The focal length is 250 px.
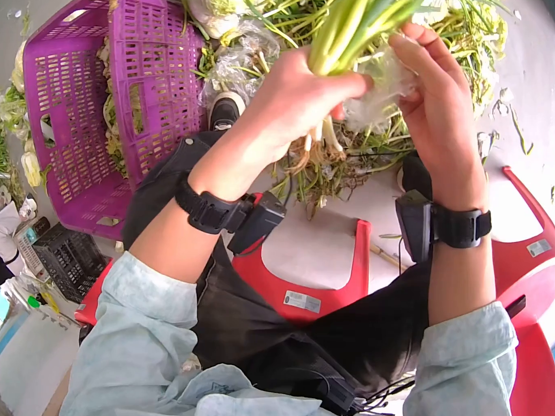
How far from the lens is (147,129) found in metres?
0.46

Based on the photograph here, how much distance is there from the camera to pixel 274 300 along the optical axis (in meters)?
0.47

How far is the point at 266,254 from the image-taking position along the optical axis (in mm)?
974

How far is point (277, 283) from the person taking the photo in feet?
1.68

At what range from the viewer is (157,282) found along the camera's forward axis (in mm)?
220

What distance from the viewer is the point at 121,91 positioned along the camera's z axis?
14.24 inches

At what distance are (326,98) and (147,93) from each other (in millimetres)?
438

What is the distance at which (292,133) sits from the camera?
0.647ft

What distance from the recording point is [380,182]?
0.76 metres

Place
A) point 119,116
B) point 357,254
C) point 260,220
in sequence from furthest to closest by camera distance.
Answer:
point 357,254
point 119,116
point 260,220

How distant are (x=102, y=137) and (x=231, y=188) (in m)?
0.82

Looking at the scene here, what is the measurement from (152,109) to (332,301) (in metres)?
0.58

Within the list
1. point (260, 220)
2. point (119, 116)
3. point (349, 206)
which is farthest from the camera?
point (349, 206)

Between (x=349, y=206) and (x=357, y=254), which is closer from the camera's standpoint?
(x=357, y=254)

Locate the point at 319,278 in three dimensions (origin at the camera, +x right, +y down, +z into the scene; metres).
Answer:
(0.177, 0.287, 0.990)

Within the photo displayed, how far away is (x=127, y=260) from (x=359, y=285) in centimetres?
53.4

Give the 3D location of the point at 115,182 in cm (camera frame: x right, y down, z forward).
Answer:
(-60.5, -10.6, 79.4)

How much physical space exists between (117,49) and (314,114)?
0.41 m

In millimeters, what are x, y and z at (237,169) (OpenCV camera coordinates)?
(-33, -32, 205)

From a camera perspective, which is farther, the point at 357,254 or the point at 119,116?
the point at 357,254

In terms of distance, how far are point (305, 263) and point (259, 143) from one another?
826mm

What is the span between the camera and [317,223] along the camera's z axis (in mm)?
868
